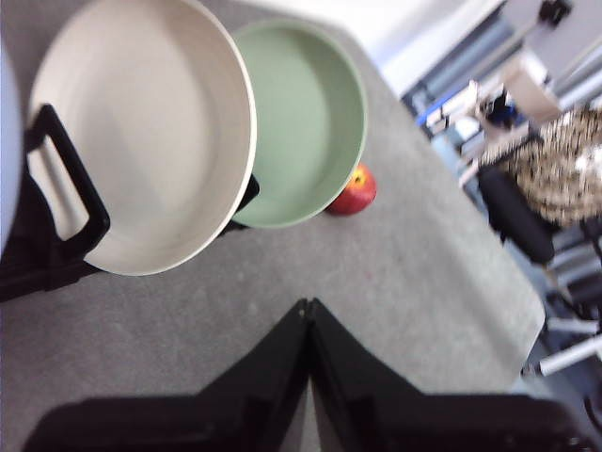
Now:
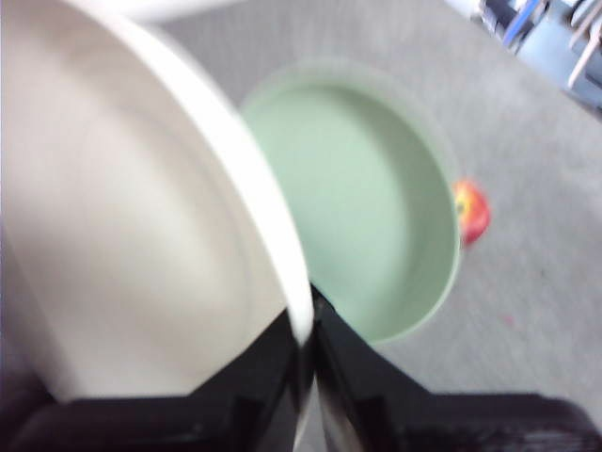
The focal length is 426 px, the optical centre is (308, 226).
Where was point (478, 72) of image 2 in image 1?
[388, 122]
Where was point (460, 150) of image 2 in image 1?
[363, 162]
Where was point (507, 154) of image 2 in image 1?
[395, 179]
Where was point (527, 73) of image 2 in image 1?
[421, 139]
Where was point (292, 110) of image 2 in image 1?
[268, 42]
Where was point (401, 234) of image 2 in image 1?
[320, 148]
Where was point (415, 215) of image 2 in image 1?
[333, 134]
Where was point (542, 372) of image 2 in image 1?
[384, 315]
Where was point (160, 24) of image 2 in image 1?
out of view
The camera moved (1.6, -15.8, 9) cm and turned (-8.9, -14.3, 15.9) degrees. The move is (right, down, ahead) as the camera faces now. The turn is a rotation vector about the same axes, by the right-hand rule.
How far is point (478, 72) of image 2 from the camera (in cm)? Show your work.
Same point in image 1: (388, 122)
Lens distortion: small
Without the rotation = (388, 122) rotated by (8.9, 14.3, -15.9) degrees = (466, 1)
Parallax in y = 1 - 72 = -71 px
Pixels from centre = 1 - 226 = -225 px
Depth = (focal length · move down - pixels from centre · move ahead) / parallax = (426 · (-15.8) - (-225) · 9) / (-71) = (-6730.8 - (-2025)) / (-71) = -4705.8 / (-71) = 66.3 cm
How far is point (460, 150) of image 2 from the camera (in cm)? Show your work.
Same point in image 1: (363, 162)
Lens distortion: small
Without the rotation = (363, 162) rotated by (8.9, 14.3, -15.9) degrees = (448, 56)
Parallax in y = 56 - 150 = -94 px
Pixels from centre = 56 - 226 = -170 px
Depth = (focal length · move down - pixels from centre · move ahead) / parallax = (426 · (-15.8) - (-170) · 9) / (-94) = (-6730.8 - (-1530)) / (-94) = -5200.8 / (-94) = 55.3 cm
